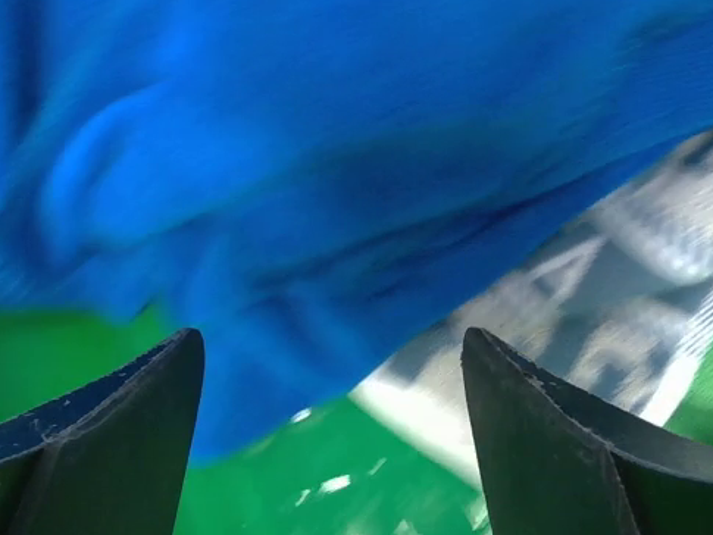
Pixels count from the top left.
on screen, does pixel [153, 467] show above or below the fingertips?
Below.
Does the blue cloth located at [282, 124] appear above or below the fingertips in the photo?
Above.
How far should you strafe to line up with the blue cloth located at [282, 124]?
Left by 1.1 cm.
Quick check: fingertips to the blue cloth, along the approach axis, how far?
~2.8 cm.
